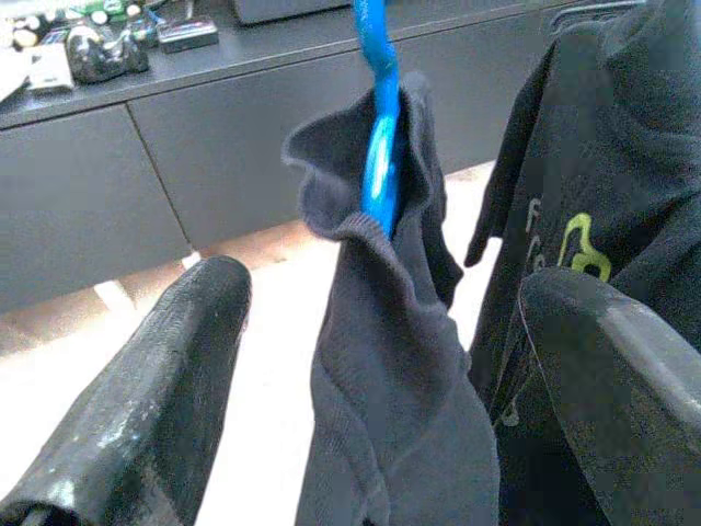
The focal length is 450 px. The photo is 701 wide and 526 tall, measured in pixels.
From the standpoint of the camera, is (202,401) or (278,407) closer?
(202,401)

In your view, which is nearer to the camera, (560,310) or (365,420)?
(560,310)

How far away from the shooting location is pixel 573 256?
0.893 ft

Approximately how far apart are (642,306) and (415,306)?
0.04m

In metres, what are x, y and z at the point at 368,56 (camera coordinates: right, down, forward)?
(0.004, -0.050, 0.109)

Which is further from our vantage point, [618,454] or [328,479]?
[328,479]

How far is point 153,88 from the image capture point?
2.106 feet

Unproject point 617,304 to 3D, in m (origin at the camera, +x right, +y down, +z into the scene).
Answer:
(0.045, 0.007, 0.075)

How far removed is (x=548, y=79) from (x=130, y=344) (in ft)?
1.12

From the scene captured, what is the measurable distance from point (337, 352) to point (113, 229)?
79.3 centimetres

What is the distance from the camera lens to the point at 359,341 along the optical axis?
102 millimetres

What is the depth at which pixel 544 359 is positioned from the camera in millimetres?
92

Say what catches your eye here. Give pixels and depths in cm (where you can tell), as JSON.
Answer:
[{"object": "dark garment", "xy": [405, 395], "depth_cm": 11.4}, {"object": "blue hanger", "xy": [378, 143]}]

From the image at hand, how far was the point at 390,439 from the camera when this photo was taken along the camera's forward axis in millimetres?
117

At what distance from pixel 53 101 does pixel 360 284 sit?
0.69 meters

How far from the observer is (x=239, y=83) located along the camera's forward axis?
688mm

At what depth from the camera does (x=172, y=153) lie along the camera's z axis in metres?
0.72

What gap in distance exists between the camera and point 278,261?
3.718 ft
